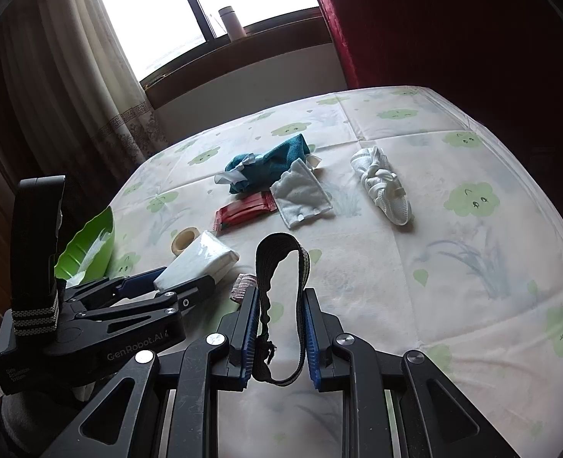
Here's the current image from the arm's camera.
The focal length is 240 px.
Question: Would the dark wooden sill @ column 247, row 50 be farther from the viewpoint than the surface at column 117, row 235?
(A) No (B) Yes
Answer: B

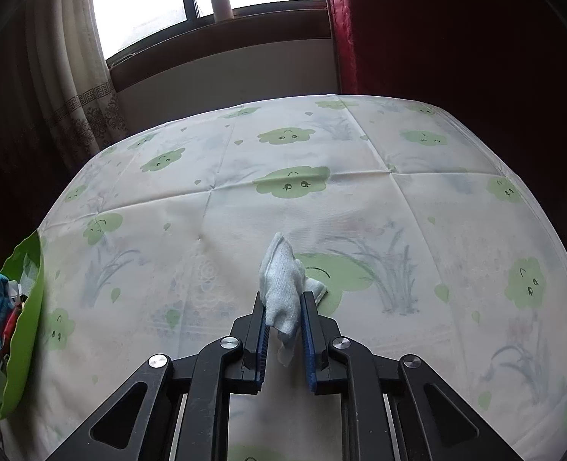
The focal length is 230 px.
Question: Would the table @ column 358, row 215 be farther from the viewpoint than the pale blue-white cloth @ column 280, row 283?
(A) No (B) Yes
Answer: B

